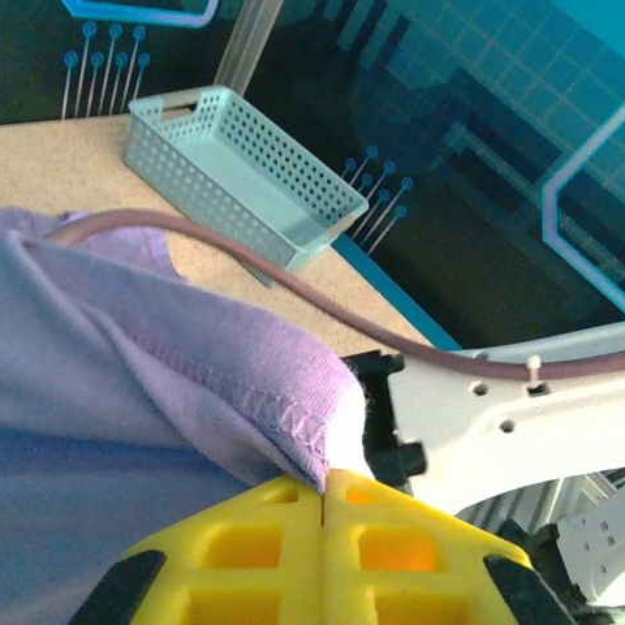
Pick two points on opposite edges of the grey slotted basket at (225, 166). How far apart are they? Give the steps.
Actual size ≈ 29.8 cm
Opposite edges: (143, 99), (324, 246)
Size in the image = √((324 − 143)² + (246 − 99)²) = 233 px
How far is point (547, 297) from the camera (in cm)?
68.9
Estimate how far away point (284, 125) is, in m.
0.83
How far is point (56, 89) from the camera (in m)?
0.64
